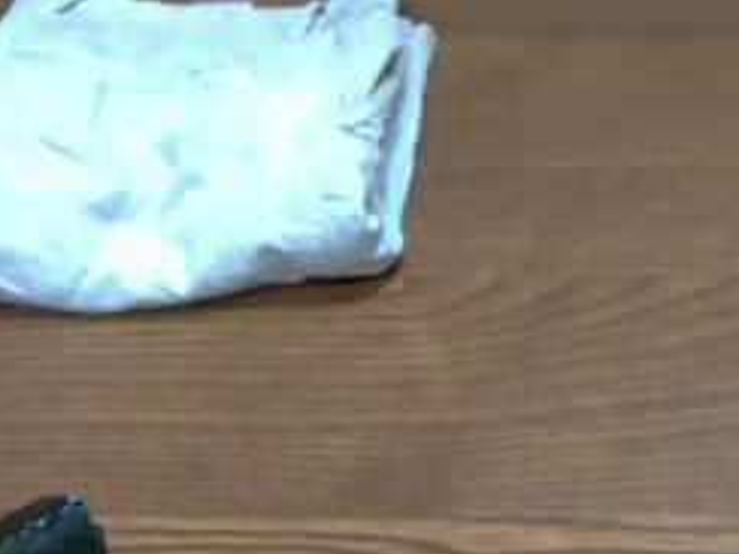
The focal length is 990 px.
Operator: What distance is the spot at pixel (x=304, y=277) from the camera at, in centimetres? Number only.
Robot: 39.6
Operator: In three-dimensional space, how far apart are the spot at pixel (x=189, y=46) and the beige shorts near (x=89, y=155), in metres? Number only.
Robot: 0.128
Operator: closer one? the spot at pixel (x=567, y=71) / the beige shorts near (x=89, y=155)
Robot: beige shorts near (x=89, y=155)
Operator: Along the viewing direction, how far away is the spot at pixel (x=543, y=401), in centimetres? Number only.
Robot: 33.4
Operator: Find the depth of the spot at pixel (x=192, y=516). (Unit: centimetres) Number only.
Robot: 32.0
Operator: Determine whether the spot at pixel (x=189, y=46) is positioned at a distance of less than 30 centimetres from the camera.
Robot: Nope
